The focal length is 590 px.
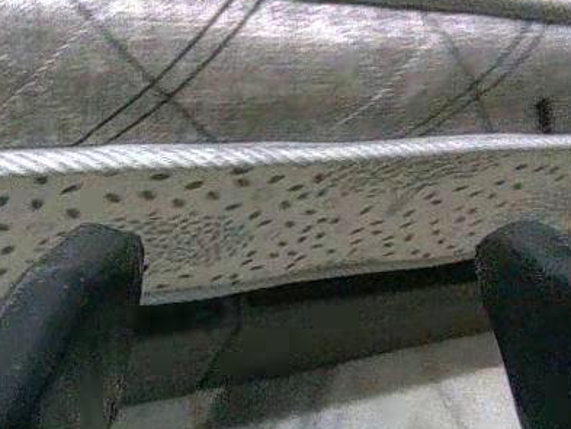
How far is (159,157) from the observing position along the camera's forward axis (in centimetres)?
21.9

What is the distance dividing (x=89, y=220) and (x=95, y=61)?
0.07 metres

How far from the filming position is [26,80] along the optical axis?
18.9 centimetres

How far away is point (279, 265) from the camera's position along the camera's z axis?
1.118 feet

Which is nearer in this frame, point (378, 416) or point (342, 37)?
point (342, 37)

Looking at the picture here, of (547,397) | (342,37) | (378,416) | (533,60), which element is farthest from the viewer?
(378,416)

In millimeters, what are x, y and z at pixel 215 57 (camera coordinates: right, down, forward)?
(-25, -56, 209)

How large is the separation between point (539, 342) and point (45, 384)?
0.210 feet

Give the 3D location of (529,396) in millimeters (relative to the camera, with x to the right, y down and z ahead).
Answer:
(35, 26, 87)

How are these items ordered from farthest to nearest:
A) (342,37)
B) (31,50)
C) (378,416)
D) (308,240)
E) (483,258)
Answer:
(378,416), (308,240), (342,37), (31,50), (483,258)

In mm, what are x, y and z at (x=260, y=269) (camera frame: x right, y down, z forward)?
(-14, 32, 339)

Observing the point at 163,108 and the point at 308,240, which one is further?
the point at 308,240

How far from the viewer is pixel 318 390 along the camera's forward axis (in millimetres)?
588

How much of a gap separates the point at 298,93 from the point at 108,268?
0.530ft

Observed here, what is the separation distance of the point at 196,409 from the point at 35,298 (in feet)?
1.66

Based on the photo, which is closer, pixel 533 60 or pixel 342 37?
pixel 342 37

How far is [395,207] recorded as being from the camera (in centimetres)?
31.6

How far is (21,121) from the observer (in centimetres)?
19.7

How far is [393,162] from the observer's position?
271 millimetres

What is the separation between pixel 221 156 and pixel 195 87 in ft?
0.10

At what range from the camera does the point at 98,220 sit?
0.800ft

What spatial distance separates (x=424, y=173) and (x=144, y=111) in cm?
14.6

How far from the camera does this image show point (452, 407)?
62.3 cm
